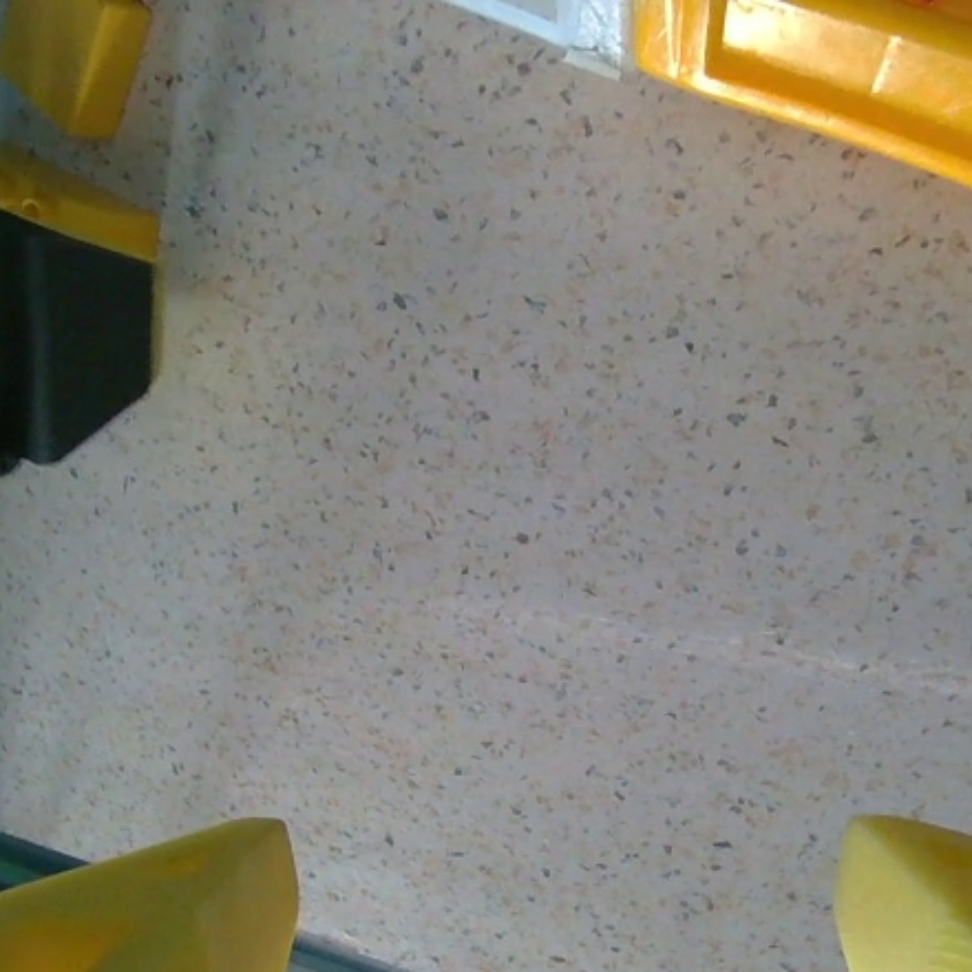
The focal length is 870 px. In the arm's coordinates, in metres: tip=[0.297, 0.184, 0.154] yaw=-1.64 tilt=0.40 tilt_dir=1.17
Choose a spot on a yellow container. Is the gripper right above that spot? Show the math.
Yellow container: pixel (946, 100)
Going straight down, the gripper lands at: (769, 501)
Error right in the image ≈ 0.030 m
Error up in the image ≈ 0.085 m
Image right, in the arm's axes = (cos(yaw), sin(yaw)) = (cos(-1.64), sin(-1.64)) = (-0.069, -0.998)
Image up, in the arm's axes = (-sin(yaw), cos(yaw)) = (0.998, -0.069)
Move = error right × image right + error up × image up = 0.030 × (-0.069, -0.998) + 0.085 × (0.998, -0.069) = (0.083, -0.036) m
Goal = tip + move = (0.297, 0.184) + (0.083, -0.036) = (0.380, 0.148) m
Length of the move = √(0.083² + (-0.036)²) = 0.090 m
Lined up (within 0.02 m)? 0.090 ≥ 0.02, so no
